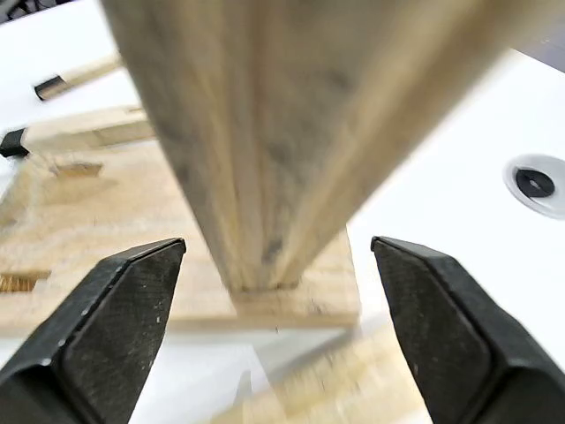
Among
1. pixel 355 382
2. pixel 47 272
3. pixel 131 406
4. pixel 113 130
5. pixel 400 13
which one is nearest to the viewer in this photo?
pixel 400 13

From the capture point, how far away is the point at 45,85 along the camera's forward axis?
0.995 feet

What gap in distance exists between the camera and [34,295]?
16.4cm

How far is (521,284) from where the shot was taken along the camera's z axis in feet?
0.518

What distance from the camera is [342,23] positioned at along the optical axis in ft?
0.121

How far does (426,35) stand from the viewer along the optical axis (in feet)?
0.131

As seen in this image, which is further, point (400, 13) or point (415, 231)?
point (415, 231)

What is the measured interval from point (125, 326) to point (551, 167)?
286 millimetres

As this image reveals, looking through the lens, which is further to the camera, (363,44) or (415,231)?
(415,231)

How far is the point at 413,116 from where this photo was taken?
51 millimetres

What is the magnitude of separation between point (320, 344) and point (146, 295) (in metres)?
0.102

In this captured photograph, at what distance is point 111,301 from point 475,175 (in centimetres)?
24.1

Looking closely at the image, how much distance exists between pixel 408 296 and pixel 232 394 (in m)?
0.108

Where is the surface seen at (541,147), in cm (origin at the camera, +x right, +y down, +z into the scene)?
(20.8, -6.4, 21.0)

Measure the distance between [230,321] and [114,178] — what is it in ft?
0.529

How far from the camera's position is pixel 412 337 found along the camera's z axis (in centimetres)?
7.2

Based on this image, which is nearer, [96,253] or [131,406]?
[131,406]

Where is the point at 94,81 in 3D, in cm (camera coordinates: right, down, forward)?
(-22.0, -17.5, 31.8)

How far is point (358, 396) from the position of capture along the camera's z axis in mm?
122

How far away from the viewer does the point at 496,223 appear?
18.0 centimetres

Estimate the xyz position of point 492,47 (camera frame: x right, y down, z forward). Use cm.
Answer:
(3.3, -2.9, 4.2)

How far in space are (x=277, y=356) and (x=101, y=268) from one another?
4.13 inches

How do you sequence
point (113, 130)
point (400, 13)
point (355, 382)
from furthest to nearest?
point (113, 130) → point (355, 382) → point (400, 13)
